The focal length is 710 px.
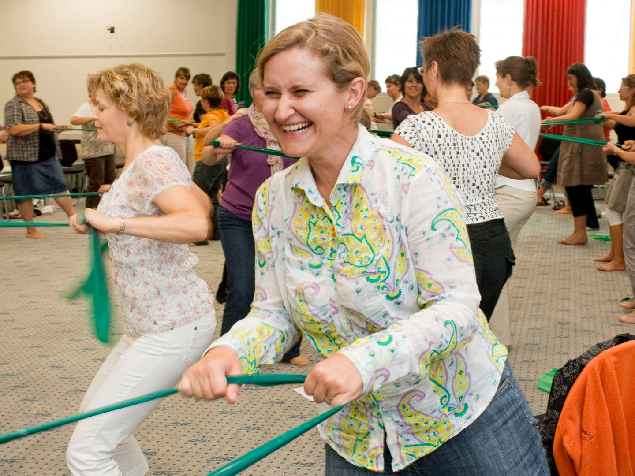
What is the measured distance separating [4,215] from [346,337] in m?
8.70

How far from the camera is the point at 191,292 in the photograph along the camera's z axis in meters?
2.19

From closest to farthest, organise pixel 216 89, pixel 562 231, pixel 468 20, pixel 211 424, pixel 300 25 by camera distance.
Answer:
1. pixel 300 25
2. pixel 211 424
3. pixel 216 89
4. pixel 562 231
5. pixel 468 20

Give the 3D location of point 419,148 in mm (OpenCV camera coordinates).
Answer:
(397, -347, 2757)

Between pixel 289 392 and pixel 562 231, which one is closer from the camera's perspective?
pixel 289 392

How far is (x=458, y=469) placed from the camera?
52.2 inches

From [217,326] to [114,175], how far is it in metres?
4.87

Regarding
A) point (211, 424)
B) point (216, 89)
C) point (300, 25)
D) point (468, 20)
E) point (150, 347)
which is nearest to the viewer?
point (300, 25)

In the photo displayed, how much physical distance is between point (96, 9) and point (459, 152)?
11.9m

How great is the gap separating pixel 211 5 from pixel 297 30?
40.1 feet

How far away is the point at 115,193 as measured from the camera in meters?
2.19

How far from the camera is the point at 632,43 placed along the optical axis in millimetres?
11172

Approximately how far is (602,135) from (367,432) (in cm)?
660

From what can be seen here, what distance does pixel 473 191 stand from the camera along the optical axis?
2.74m

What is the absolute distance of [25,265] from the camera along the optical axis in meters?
6.77

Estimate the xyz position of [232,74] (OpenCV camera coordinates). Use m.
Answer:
(-0.91, -1.75, 7.64)

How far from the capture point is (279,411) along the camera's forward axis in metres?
3.43

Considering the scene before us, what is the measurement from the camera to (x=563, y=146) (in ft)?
23.4

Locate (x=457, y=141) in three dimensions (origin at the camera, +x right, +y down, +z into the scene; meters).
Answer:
(0.53, -0.37, 2.71)

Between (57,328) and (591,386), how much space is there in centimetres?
383

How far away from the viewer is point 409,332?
3.63 ft

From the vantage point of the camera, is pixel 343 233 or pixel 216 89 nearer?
pixel 343 233

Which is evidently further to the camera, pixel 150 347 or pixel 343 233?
pixel 150 347
